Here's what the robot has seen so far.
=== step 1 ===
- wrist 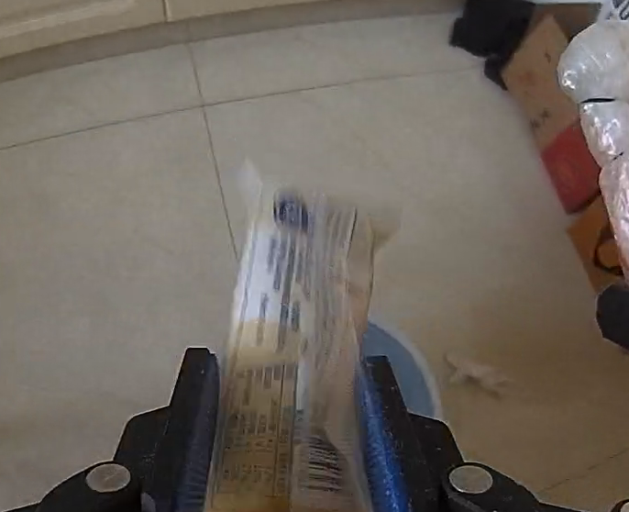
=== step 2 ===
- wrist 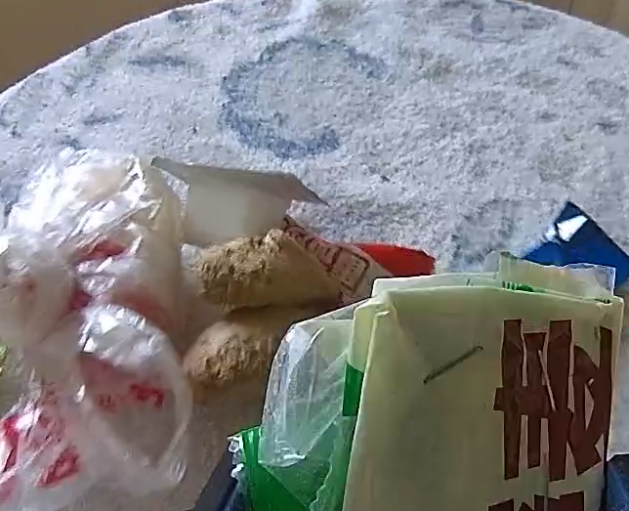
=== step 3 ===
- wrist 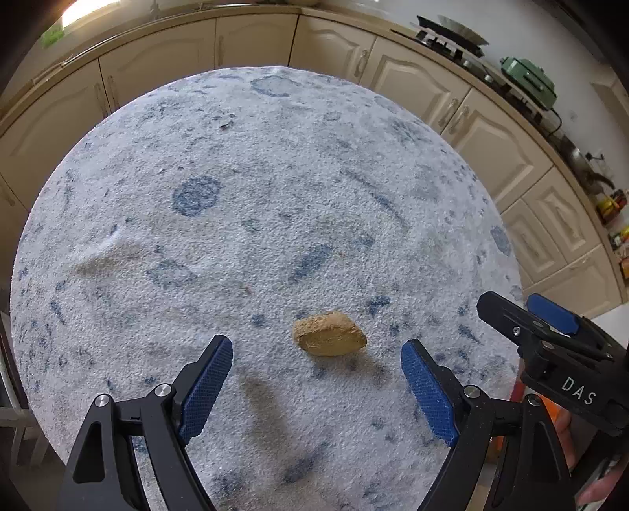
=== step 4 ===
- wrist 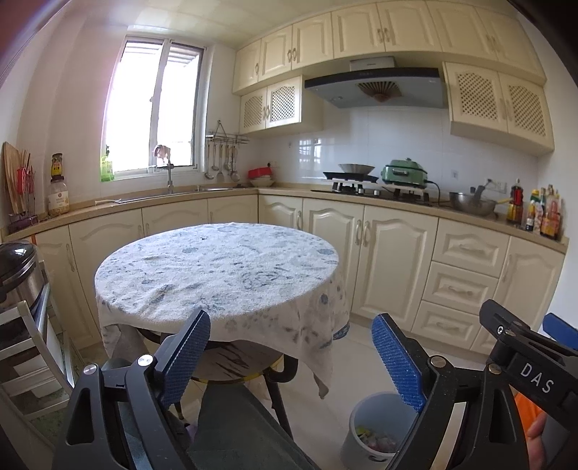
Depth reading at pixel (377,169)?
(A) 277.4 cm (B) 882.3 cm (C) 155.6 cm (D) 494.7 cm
C
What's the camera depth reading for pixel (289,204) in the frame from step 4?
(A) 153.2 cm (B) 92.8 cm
A
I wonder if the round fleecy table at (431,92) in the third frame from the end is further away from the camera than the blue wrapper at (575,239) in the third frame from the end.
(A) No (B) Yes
B
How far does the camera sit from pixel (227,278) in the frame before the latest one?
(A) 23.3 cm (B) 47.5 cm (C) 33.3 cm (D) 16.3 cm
D
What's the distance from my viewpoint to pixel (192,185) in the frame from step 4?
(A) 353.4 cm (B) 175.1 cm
B
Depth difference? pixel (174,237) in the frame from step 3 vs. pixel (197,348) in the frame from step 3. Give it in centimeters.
2.8 cm
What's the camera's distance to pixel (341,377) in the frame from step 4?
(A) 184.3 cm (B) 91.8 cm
B
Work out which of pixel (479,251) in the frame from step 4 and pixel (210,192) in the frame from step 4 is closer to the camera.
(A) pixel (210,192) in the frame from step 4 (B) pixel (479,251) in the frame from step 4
B
